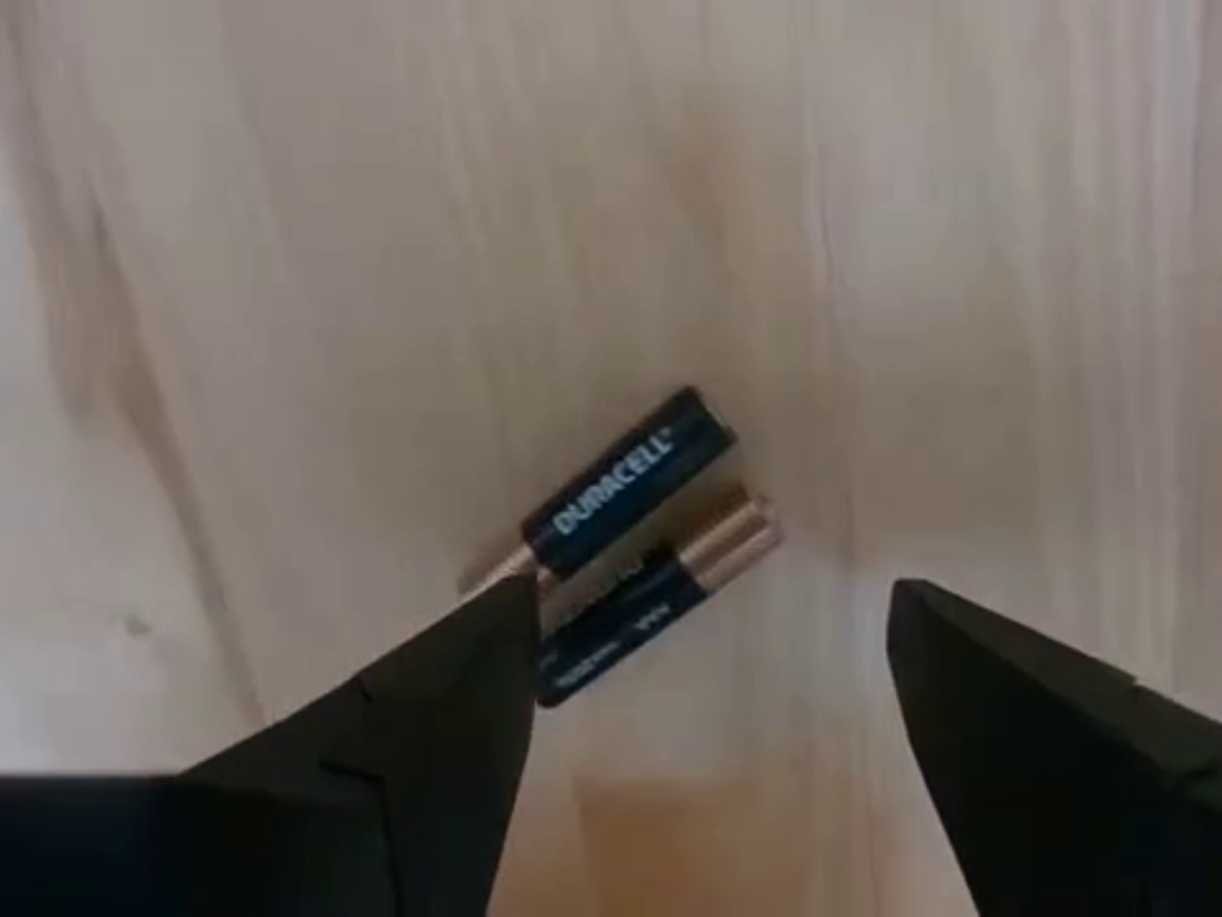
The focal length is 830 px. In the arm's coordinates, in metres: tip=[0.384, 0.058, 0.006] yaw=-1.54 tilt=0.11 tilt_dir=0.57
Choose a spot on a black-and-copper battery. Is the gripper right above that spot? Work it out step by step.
Black-and-copper battery: pixel (686, 571)
Spot straight below the gripper: (724, 600)
Error right in the image ≈ -0.005 m
Error up in the image ≈ 0.004 m
Image right, in the arm's axes = (cos(yaw), sin(yaw)) = (cos(-1.54), sin(-1.54)) = (0.031, -1.000)
Image up, in the arm's axes = (-sin(yaw), cos(yaw)) = (1.000, 0.031)
Move = error right × image right + error up × image up = -0.005 × (0.031, -1.000) + 0.004 × (1.000, 0.031) = (0.004, 0.005) m
Target = tip + move = (0.384, 0.058) + (0.004, 0.005) = (0.388, 0.063) m
Length of the move = √(0.004² + 0.005²) = 0.006 m
Lined up (within 0.02 m)? 0.006 < 0.02, so yes
